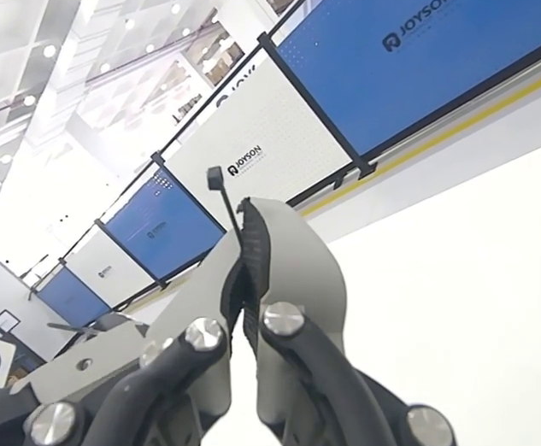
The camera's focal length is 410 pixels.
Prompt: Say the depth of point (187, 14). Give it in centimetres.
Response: around 822.7 centimetres

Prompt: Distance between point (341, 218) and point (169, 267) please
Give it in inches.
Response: around 80.6 inches

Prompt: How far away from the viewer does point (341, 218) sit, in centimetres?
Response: around 235.8 centimetres

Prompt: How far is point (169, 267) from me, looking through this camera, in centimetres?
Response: around 376.1 centimetres

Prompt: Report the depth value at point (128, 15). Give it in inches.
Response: around 300.6 inches

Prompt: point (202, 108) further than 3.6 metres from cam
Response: no

